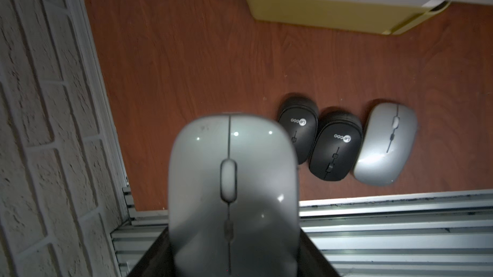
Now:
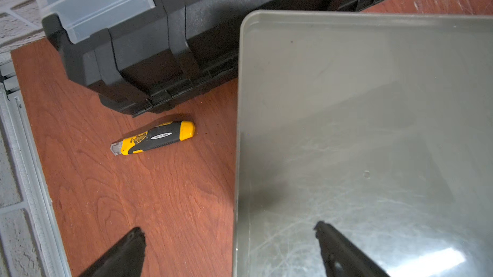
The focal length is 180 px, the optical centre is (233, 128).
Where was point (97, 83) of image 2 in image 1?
out of view
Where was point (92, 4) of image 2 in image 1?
out of view
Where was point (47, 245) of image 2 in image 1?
[85, 53]
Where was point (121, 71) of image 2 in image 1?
out of view
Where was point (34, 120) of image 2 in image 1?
out of view
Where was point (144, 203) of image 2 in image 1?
[159, 3]
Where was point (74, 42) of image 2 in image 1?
out of view
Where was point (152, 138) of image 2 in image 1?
out of view
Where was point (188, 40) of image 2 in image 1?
out of view
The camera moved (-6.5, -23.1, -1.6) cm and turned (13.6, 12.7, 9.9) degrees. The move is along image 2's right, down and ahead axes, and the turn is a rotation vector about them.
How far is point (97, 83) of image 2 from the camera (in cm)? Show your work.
Same point in image 1: out of view, so can't triangulate
Depth ≈ 17.8 cm
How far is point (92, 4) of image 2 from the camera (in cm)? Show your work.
Same point in image 1: out of view, so can't triangulate
Depth ≈ 16.3 cm
